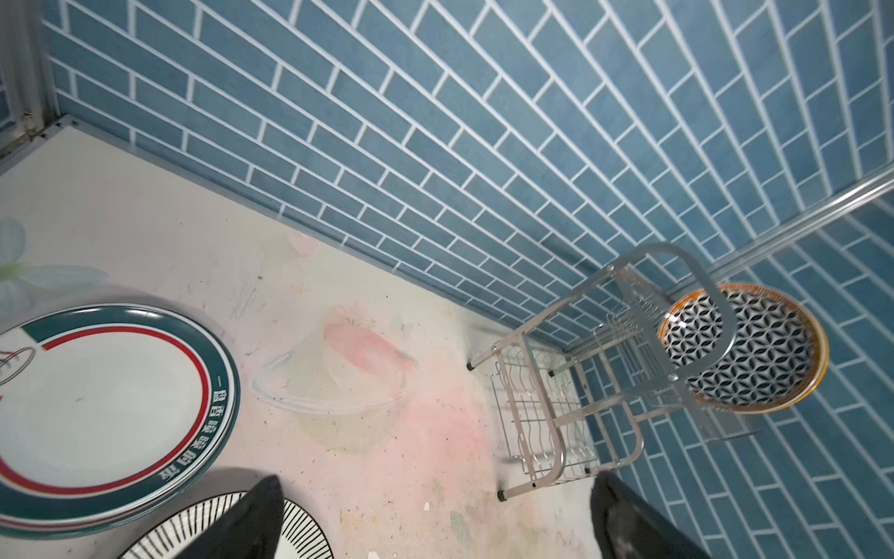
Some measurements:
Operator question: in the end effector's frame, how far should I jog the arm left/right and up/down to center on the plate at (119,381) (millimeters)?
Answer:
left 297, down 107
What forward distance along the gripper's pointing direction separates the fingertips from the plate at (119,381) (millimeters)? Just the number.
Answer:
167
